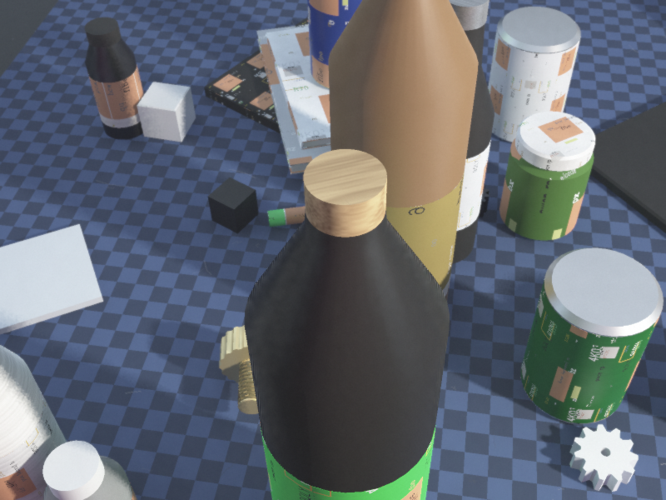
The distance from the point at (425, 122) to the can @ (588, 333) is 6.6 inches.
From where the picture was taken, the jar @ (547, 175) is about 25.0 inches away.
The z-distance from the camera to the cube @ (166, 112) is 30.2 inches.
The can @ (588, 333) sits 19.5 inches from the camera.
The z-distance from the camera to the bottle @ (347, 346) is 12.1 inches.
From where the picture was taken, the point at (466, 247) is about 26.4 inches away.
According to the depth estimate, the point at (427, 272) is 13.3 inches from the camera.
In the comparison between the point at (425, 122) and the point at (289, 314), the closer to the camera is the point at (289, 314).
